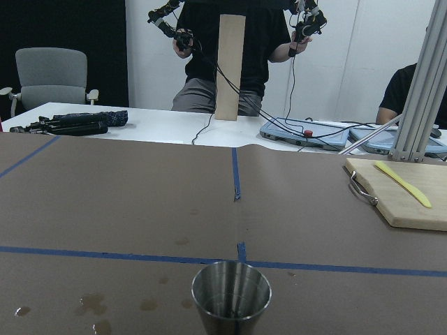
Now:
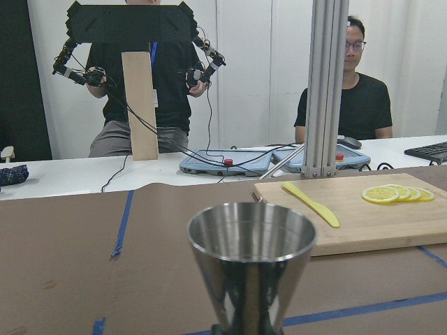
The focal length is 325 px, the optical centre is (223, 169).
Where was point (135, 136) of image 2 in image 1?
[219, 96]
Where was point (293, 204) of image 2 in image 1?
[386, 182]
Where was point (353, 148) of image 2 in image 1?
[433, 136]
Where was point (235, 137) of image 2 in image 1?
[302, 107]
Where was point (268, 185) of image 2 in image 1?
[360, 162]
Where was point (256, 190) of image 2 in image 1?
[349, 164]
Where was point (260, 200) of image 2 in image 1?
[354, 174]
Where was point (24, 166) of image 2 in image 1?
[126, 112]
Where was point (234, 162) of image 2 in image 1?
[313, 134]
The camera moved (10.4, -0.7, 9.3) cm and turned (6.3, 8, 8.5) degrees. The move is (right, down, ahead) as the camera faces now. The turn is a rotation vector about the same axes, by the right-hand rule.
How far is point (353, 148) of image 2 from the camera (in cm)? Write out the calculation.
In image 1: (433, 136)
Lens distortion: small
Corrected for the turn = (433, 136) rotated by (-6.3, -8, -8.5) degrees = (368, 148)
Parallax in x = 368 - 353 = 15 px
Pixels from centre = 368 - 223 = 145 px
Depth = (focal length * move right - pixels from centre * move ahead) / parallax = (325 * 10.4 - 145 * 9.3) / 15 = (3380 - 1348.5) / 15 = 2031.5 / 15 = 135.4 cm
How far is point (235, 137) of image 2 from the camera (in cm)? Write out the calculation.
In image 1: (302, 107)
Lens distortion: small
Corrected for the turn = (302, 107) rotated by (-6.3, -8, -8.5) degrees = (247, 137)
Parallax in x = 247 - 235 = 12 px
Pixels from centre = 247 - 223 = 24 px
Depth = (focal length * move right - pixels from centre * move ahead) / parallax = (325 * 10.4 - 24 * 9.3) / 12 = (3380 - 223.2) / 12 = 3156.8 / 12 = 263.1 cm
